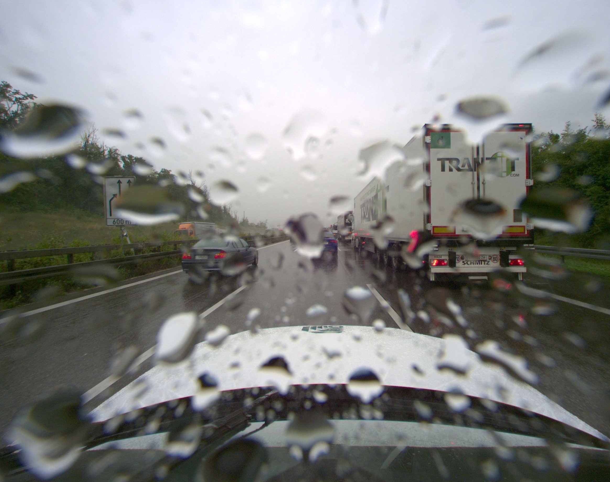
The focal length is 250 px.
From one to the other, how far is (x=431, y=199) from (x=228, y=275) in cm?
618

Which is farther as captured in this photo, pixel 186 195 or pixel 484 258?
pixel 186 195

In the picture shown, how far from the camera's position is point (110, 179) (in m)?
10.7

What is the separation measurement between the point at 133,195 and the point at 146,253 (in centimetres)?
239

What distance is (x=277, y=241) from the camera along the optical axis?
124 ft

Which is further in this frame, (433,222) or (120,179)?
(120,179)

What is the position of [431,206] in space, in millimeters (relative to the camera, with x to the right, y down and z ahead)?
(3035, -820, 5858)

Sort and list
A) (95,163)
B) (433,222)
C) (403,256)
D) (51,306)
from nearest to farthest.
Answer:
1. (433,222)
2. (403,256)
3. (51,306)
4. (95,163)

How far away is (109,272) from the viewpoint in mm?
9128

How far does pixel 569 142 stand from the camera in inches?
201

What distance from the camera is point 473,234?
19.0 ft

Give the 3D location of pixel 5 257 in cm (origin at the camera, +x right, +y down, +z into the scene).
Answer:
(-683, 35, 629)

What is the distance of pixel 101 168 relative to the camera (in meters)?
10.4

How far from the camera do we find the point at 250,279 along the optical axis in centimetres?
831

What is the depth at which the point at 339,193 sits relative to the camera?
101 ft

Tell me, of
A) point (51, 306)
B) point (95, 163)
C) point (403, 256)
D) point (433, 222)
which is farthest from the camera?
point (95, 163)

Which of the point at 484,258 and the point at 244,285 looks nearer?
the point at 484,258

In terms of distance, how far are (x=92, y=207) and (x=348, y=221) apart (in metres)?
24.6

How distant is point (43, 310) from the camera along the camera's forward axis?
572 cm

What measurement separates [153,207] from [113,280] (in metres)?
3.58

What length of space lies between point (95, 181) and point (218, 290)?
23.3 feet

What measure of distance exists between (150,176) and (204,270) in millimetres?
5794

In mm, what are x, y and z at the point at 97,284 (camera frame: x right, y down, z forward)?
(-6403, 1316, 8410)
